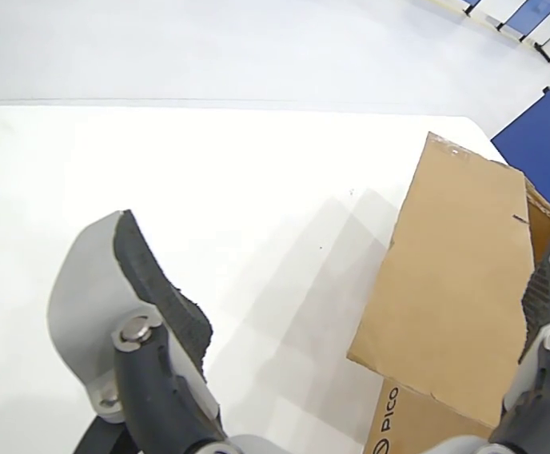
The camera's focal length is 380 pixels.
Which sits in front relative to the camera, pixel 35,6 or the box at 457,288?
Of pixel 35,6 and the box at 457,288, the lower depth value goes to the box at 457,288.

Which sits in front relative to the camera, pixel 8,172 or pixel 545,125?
Of pixel 8,172 and pixel 545,125, the lower depth value goes to pixel 8,172.

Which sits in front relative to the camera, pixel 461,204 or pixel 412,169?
Of pixel 461,204 and pixel 412,169, the lower depth value goes to pixel 461,204.

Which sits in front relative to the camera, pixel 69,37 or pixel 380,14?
Of pixel 69,37 and pixel 380,14, the lower depth value goes to pixel 69,37.

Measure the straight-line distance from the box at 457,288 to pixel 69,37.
From the box at 457,288 to pixel 69,37 it is 146.3 cm.

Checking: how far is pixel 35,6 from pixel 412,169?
The 3D distance between pixel 35,6 and pixel 412,169 comes to 133.0 cm.

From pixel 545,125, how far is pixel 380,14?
The real-world distance between pixel 545,125 and pixel 380,14 is approximately 236.8 cm.

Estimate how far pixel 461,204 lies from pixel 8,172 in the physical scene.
Measured in 3D, the distance from pixel 8,172 to pixel 461,204 is 32.9 cm.

